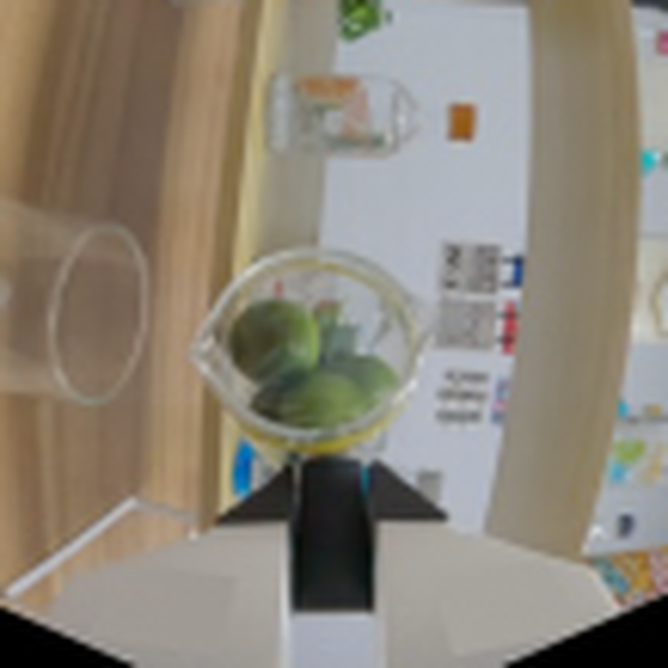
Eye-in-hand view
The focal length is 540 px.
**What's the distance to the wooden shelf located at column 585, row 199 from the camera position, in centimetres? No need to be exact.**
25 cm.

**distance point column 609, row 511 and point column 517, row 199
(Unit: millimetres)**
1452 mm.

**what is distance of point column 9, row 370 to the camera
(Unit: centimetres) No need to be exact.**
15 cm.

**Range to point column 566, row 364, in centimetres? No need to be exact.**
27 cm.

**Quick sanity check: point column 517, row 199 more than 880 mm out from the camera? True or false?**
True.

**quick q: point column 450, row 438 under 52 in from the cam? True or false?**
False.

